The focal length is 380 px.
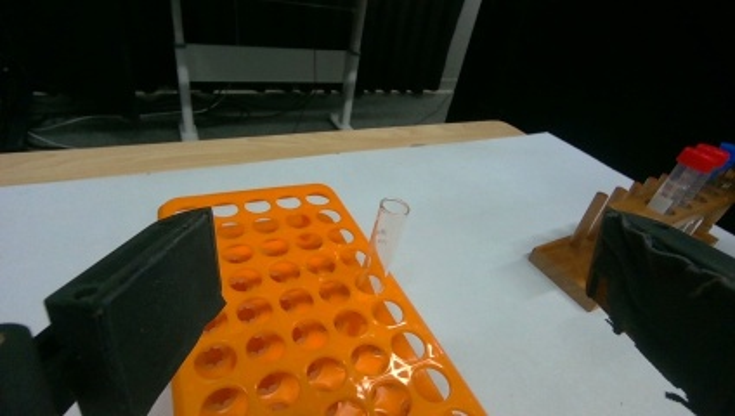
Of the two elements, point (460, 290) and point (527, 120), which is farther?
point (527, 120)

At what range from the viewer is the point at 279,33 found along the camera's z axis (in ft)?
6.080

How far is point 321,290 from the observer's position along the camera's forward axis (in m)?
0.215

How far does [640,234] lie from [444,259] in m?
0.258

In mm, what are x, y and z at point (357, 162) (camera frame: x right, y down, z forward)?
(-9, -54, 440)

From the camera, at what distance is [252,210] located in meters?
0.268

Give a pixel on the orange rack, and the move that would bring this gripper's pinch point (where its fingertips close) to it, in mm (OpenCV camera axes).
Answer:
[295, 319], offset (-47, 51, 81)

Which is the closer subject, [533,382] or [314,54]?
[533,382]

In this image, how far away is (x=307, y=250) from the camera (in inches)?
9.70

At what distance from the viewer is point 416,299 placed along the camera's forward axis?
284 millimetres

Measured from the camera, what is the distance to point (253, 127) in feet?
5.861

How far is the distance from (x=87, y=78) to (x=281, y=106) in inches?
34.08

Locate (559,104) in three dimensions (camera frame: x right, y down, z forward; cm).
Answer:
(60.8, -32.5, 117.6)

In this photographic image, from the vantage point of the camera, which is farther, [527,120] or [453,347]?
[527,120]

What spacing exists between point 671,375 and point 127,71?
1669 mm

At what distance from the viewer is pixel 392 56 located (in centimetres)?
236.7

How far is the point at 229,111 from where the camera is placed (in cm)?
187.5

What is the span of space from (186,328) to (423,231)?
11.63 inches
